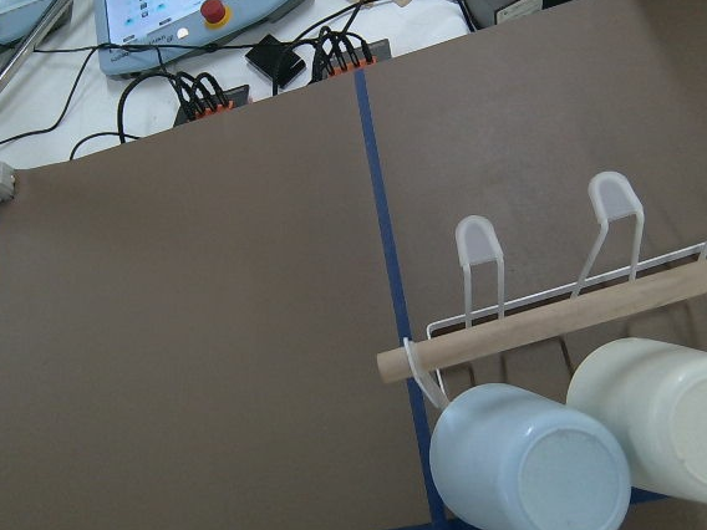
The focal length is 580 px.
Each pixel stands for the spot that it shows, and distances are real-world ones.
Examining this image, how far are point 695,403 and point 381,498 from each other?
9.31 inches

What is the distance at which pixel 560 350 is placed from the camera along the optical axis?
40.0 cm

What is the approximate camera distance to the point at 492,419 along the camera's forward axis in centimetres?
25.1

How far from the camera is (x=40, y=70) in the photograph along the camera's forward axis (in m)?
0.834

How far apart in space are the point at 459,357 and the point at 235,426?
0.853ft

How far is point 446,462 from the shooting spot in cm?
27.9

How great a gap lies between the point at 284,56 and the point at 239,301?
13.63 inches

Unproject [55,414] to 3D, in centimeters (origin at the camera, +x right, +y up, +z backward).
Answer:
(-25.5, -12.8, -49.7)

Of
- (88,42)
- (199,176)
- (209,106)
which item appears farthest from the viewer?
(88,42)

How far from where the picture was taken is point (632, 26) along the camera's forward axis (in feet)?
1.563

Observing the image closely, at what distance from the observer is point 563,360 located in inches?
15.63

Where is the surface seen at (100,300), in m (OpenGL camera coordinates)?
(-0.229, -0.032, -0.528)

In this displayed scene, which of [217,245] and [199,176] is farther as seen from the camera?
[199,176]

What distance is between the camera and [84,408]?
49.2 centimetres

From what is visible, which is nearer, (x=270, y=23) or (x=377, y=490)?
(x=377, y=490)

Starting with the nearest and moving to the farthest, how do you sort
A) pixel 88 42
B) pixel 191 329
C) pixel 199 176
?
pixel 191 329, pixel 199 176, pixel 88 42

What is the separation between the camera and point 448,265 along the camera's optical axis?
447 millimetres

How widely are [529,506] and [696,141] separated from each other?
0.335 m

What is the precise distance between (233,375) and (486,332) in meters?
0.276

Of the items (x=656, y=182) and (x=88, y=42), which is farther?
(x=88, y=42)

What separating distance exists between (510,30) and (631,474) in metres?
0.399

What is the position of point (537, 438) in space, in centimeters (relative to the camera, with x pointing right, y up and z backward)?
(7.4, -7.0, -23.0)

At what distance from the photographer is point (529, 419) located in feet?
0.770
